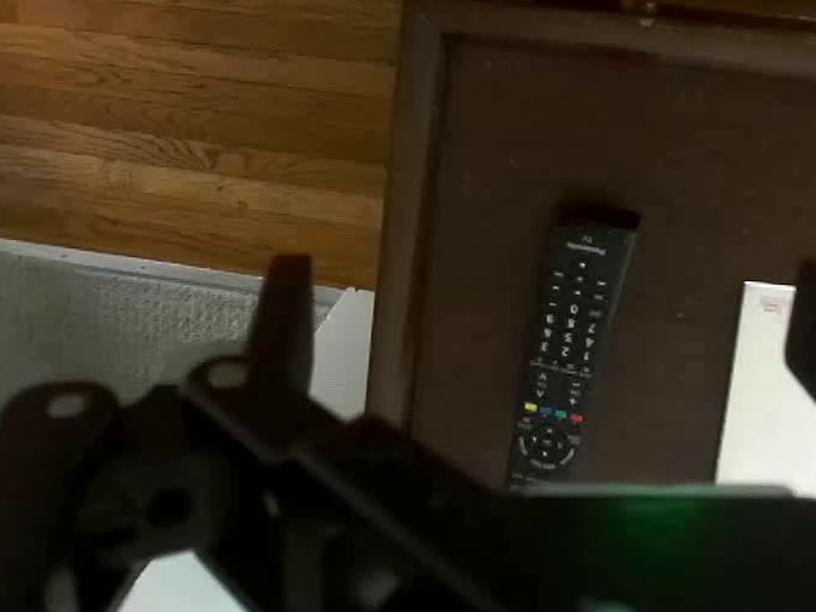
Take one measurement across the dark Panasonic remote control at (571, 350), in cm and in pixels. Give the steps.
Physical size ~ 4.8 cm
Opposite edges: (530, 341), (597, 356)
Size in pixels = sqrt((597 - 530)**2 + (356 - 341)**2) = 69 px
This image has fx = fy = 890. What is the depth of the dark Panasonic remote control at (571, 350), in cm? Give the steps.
Distance from the camera = focal length * physical size / size in pixels = 890 * 4.8 / 69 = 61.9 cm
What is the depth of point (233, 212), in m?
1.473
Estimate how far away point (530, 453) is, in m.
0.638
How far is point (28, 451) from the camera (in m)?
0.098
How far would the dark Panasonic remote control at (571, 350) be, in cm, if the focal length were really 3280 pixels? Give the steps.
Distance from the camera = focal length * physical size / size in pixels = 3280 * 4.8 / 69 = 228.2 cm
